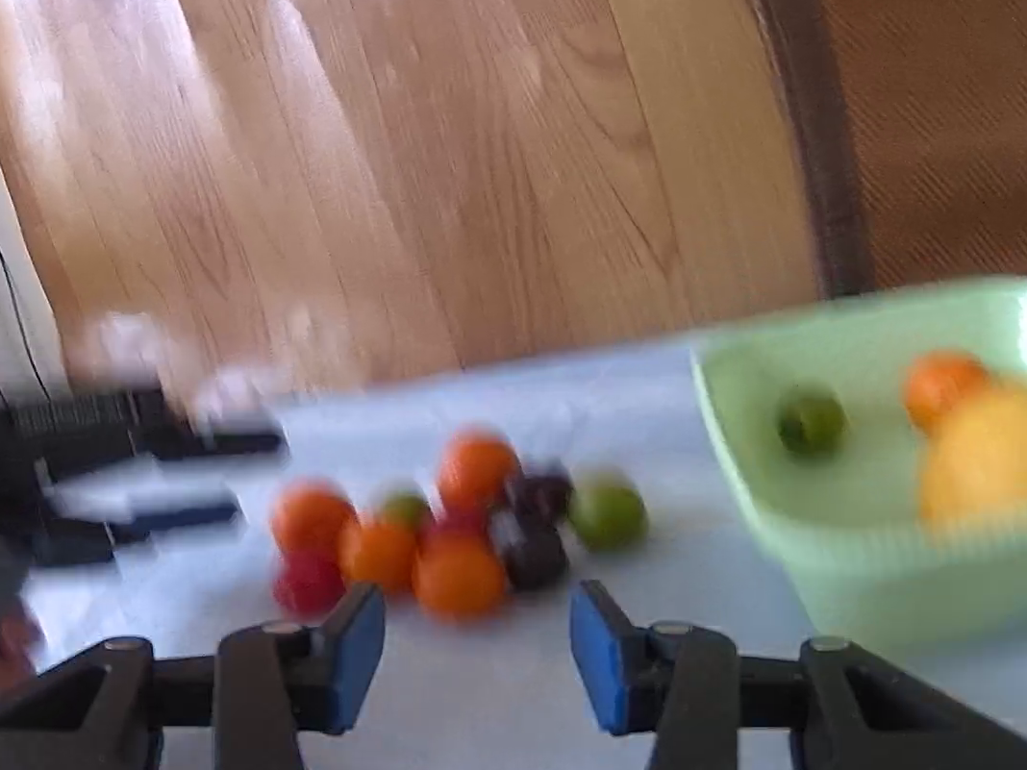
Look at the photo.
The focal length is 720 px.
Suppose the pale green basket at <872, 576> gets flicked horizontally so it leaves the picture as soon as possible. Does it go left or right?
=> Right
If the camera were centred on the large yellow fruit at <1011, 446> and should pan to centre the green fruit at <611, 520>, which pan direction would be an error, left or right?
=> Right
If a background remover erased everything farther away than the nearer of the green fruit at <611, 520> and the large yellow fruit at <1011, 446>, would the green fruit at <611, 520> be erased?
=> Yes
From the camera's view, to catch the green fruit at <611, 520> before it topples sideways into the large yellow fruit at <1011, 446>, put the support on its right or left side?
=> Right
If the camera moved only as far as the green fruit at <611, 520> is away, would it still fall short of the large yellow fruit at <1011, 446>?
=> No
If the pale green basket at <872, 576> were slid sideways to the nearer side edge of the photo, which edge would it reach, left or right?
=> Right
